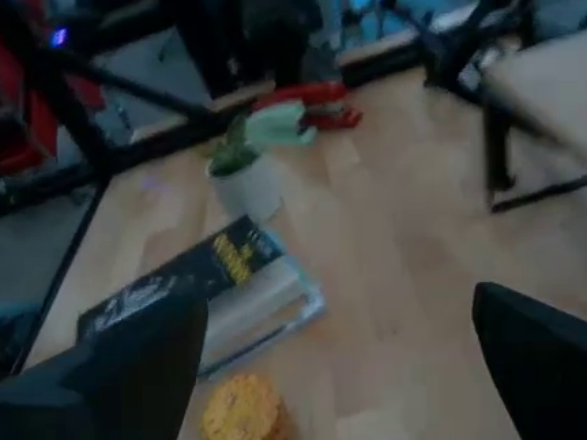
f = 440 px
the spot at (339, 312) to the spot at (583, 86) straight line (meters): 0.245
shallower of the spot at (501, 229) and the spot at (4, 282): spot at (501, 229)
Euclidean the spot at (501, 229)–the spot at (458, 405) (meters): 0.172
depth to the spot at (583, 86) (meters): 0.274
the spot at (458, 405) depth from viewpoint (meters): 0.296
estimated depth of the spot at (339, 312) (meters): 0.387
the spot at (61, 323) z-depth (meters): 0.502
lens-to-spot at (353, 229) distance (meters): 0.463
